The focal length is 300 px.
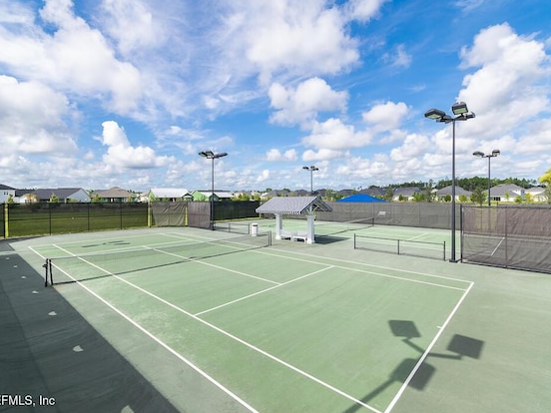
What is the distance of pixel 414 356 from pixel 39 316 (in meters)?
9.47

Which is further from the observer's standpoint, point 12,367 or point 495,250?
point 495,250

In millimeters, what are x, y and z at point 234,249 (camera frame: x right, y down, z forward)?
(-2584, 2677, 18300)

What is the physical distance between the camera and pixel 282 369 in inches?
226

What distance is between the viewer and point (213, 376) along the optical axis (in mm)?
5418

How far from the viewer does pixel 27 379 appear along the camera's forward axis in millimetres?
5184

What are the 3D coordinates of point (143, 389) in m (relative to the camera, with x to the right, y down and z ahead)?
(-2.25, 3.11, 4.99)

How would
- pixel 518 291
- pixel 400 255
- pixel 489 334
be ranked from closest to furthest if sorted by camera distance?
1. pixel 489 334
2. pixel 518 291
3. pixel 400 255

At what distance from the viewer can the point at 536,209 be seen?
45.4ft

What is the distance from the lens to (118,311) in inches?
330

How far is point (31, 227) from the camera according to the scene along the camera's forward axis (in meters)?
27.8

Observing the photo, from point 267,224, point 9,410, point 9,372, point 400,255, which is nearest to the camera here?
point 9,410

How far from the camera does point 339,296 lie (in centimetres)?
1004

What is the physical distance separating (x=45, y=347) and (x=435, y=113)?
15.6m

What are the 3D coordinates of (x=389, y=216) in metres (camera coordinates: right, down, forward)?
(13.11, 1.24, 35.35)

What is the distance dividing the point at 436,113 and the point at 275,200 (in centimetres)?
1279

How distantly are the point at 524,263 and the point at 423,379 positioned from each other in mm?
11995

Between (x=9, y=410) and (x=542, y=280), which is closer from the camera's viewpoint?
(x=9, y=410)

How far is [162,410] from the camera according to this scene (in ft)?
14.8

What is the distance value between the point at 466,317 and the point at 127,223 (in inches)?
1174

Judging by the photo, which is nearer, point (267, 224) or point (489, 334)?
point (489, 334)

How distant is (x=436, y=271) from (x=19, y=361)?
1456 cm

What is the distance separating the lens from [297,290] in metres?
10.6
